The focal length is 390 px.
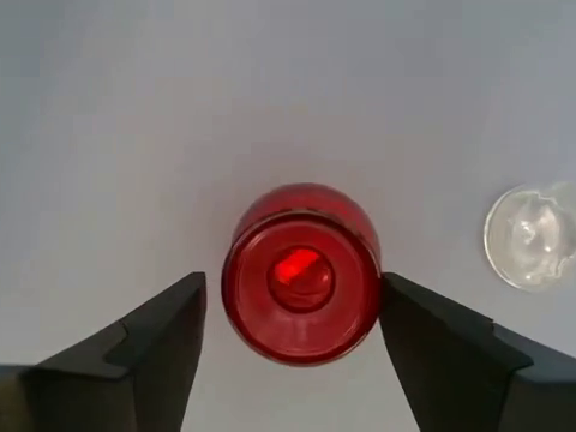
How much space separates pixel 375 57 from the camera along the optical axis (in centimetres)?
21.5

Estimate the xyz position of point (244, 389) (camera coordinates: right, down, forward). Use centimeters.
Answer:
(-2.3, 9.1, 20.1)

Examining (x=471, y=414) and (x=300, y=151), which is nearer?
(x=471, y=414)

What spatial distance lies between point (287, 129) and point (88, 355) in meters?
0.17

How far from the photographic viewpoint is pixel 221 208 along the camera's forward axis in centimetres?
20.2

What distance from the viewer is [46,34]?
193mm

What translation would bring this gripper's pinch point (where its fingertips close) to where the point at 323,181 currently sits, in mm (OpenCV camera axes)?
(18, -38, 100)

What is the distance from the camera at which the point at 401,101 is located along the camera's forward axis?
0.22 metres

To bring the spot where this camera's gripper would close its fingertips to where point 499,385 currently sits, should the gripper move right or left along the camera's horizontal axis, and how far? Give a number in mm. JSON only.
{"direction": "right", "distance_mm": 33}

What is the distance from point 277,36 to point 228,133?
0.193 ft

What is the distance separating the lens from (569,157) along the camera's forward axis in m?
0.23

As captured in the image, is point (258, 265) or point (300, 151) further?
point (300, 151)

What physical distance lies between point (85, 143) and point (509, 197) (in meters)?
0.23

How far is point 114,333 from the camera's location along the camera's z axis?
0.07 metres

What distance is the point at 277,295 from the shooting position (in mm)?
95

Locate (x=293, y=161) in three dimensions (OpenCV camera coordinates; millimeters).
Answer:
(2, -29, 208)

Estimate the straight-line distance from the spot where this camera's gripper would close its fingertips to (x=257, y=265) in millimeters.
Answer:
20

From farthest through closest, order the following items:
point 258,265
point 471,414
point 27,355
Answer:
point 27,355 > point 258,265 > point 471,414

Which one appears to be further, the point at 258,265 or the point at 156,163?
the point at 156,163

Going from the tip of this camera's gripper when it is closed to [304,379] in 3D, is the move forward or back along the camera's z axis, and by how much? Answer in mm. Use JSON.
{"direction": "forward", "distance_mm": 95}

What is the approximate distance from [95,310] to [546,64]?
0.914 feet

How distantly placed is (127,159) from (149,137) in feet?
0.05

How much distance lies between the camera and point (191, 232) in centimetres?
19.9

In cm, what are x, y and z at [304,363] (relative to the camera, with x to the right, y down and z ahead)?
(0.4, 3.7, 9.7)

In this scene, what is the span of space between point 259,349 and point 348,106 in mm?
153

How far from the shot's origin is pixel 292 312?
9.5 cm

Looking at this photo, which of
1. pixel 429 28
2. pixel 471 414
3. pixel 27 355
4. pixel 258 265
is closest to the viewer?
pixel 471 414
